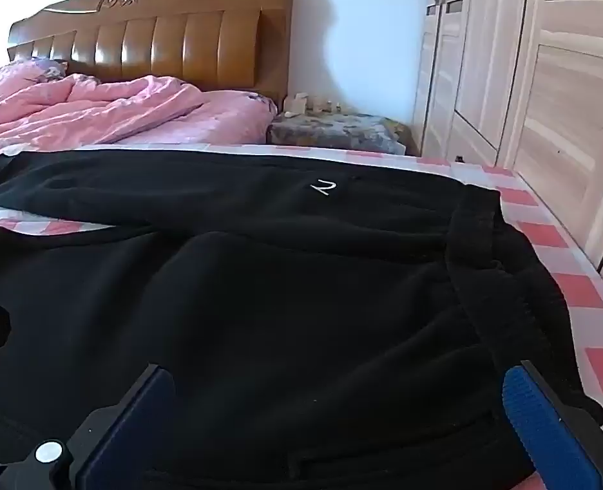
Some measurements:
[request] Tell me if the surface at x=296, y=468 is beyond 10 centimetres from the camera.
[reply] yes
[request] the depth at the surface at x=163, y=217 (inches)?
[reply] That's 15.0 inches.
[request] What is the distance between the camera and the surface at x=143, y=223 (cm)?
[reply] It's roughly 38.7 centimetres from the lens.
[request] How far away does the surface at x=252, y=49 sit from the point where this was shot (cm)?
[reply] Looks like 161.2 centimetres.
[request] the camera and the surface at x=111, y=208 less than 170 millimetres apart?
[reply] no
